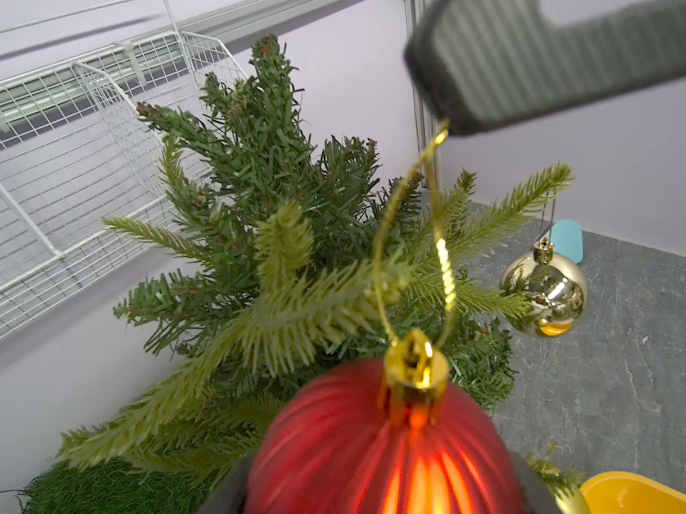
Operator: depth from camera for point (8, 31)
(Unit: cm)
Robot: Approximately 36.5 cm.
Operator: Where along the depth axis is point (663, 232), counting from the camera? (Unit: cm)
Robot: Approximately 57.1 cm.
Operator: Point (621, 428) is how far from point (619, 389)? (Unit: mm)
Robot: Approximately 48 mm.
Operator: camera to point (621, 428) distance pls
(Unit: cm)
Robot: Approximately 39.2 cm.
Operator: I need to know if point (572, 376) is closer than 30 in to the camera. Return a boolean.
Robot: True
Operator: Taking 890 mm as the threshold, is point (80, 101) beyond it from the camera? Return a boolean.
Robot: False
